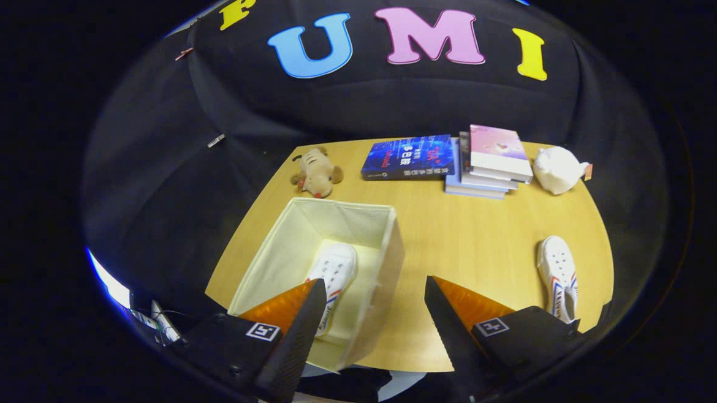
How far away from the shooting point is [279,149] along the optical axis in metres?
0.987

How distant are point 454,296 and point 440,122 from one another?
2.538 feet

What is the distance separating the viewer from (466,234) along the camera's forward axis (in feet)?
1.270

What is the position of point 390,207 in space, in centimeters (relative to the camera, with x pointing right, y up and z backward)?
(4.4, -1.0, -27.5)

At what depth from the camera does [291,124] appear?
84.7cm

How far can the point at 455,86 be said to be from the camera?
21.62 inches

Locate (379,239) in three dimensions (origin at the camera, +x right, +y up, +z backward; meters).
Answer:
(0.038, -0.084, -0.377)

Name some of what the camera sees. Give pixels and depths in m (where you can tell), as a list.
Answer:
- brown plush toy (316, 172): 0.599 m
- wooden table (469, 237): 0.380 m
- dark blue book (409, 157): 0.542 m
- white plush toy (559, 169)

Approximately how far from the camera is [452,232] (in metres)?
0.402

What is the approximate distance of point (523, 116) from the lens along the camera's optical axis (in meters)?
0.545

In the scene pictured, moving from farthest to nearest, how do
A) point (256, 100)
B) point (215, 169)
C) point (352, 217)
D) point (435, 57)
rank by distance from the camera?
point (215, 169) → point (256, 100) → point (435, 57) → point (352, 217)

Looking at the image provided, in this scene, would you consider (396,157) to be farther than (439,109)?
No

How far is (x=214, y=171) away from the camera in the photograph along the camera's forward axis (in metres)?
0.853

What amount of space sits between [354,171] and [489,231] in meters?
0.459

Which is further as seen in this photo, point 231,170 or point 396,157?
point 231,170

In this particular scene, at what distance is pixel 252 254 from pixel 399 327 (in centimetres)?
44.3

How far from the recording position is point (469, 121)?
2.134 ft

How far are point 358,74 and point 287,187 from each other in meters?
0.545
